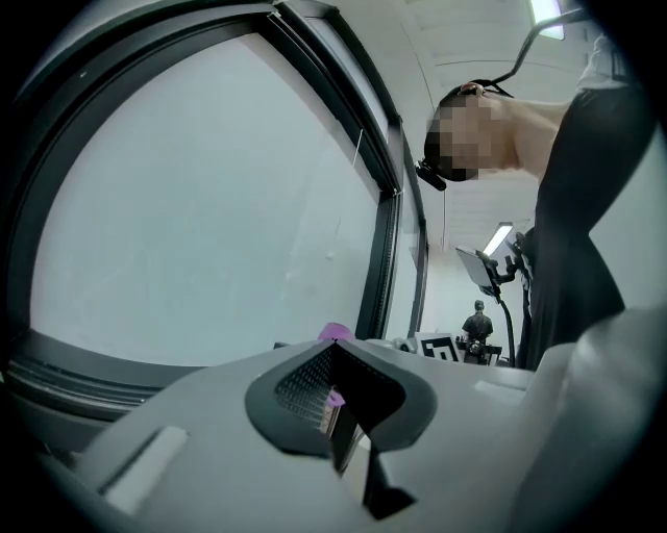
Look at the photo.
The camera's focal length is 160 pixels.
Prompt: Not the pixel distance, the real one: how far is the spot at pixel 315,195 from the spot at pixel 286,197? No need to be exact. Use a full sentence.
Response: The distance of the spot at pixel 315,195 from the spot at pixel 286,197 is about 96 mm.

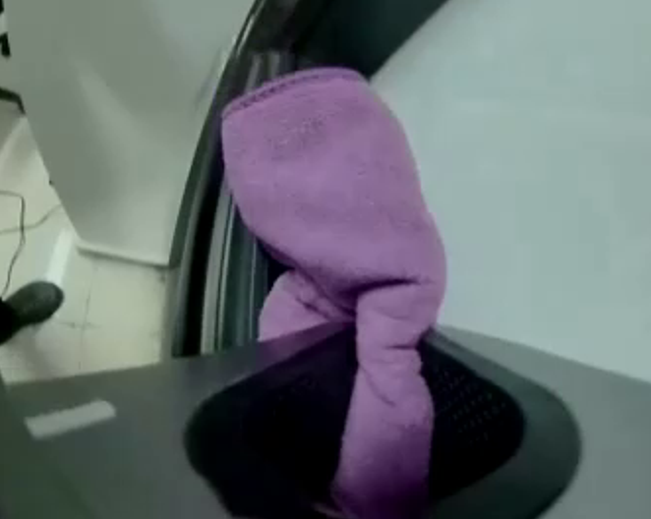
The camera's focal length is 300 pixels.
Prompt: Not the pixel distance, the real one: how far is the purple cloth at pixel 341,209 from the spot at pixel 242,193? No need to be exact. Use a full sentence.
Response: The distance of the purple cloth at pixel 341,209 from the spot at pixel 242,193 is about 37 mm.

